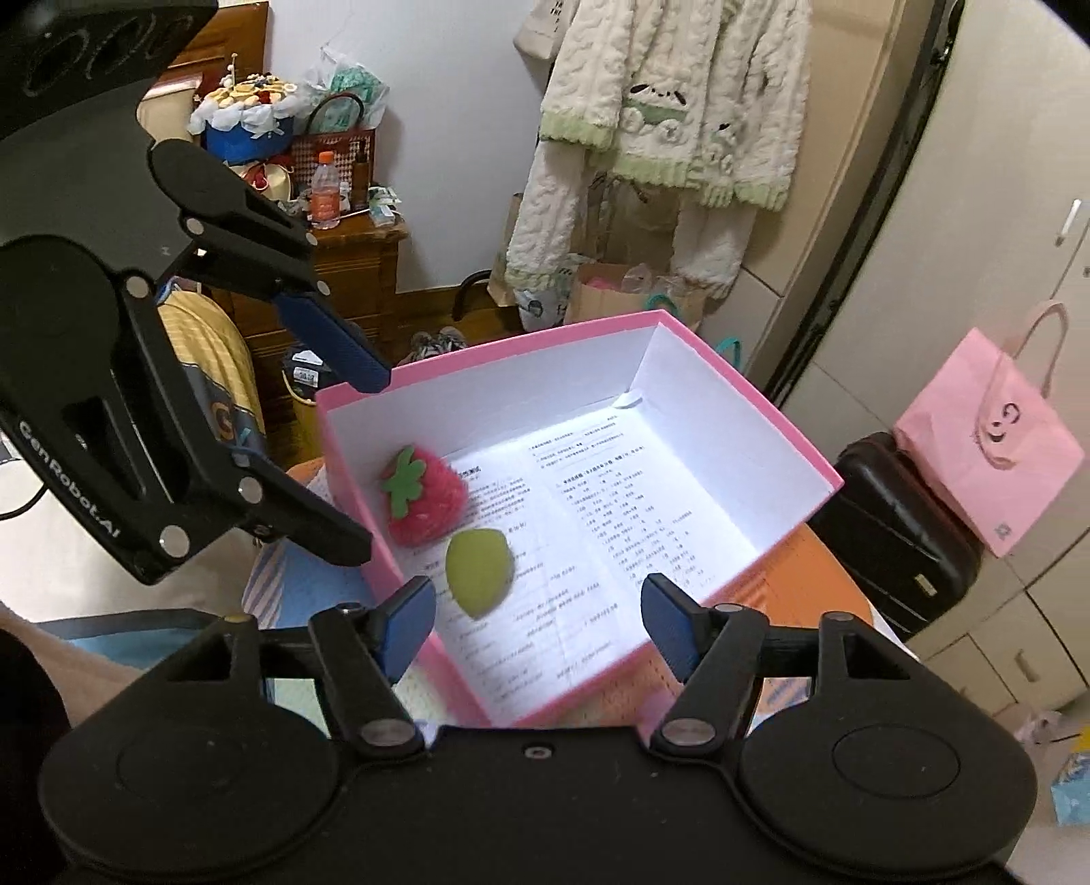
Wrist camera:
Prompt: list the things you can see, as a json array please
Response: ["black gripper", "pink and white box", "printed paper", "red plush strawberry", "green fruit-like object", "fluffy cream clothes", "wooden nightstand", "plastic bottle", "pink bag", "black case", "pale cabinets", "shoes"]

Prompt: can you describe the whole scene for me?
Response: a black gripper with blue pads is held over an open pink-edged box lined with printed paper, with a red plush strawberry and a green fruit-like object inside. around it is a cluttered room with fluffy cream clothes hanging up, a wooden nightstand holding a bottle and other stuff, and pale cabinets. a pink bag and a black case sit on the right.

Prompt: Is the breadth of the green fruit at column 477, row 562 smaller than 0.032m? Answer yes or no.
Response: no

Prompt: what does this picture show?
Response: a black gripper in a messy room, in front of a pink and white box with a toy strawberry and a green object in it.

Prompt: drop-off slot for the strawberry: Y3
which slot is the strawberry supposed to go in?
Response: slot Y3

